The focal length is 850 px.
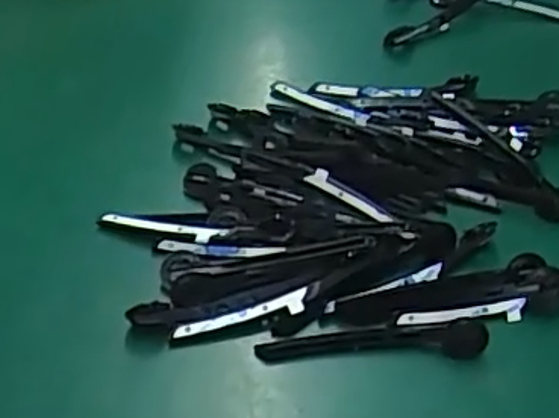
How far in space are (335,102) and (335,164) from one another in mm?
47

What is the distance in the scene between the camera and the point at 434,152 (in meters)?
0.334

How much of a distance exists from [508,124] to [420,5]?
11.1cm

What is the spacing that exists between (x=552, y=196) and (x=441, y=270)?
0.057 m

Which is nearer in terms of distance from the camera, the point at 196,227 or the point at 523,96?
the point at 196,227

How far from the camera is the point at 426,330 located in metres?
0.281

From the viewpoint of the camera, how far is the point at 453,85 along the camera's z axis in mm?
361

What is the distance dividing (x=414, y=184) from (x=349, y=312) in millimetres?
61

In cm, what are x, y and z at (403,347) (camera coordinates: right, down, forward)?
(4.1, 4.5, 28.0)

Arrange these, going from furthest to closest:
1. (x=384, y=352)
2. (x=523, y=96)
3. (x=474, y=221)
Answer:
(x=523, y=96), (x=474, y=221), (x=384, y=352)

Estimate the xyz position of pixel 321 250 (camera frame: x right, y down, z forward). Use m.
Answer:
(0.015, 0.014, 0.296)

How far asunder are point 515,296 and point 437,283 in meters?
0.027

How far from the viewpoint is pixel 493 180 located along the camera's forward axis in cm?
32.4

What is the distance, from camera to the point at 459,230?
0.308 meters

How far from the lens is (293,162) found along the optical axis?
324 millimetres

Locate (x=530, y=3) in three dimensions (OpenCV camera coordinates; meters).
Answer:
(0.123, -0.100, 0.407)

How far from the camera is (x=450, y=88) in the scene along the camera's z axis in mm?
360

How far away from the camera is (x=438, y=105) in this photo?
348mm

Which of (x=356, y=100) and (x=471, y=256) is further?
(x=356, y=100)

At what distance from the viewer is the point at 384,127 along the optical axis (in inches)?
13.43

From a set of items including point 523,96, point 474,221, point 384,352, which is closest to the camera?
point 384,352

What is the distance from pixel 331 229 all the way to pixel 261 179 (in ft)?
0.118

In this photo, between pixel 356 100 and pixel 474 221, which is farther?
pixel 356 100
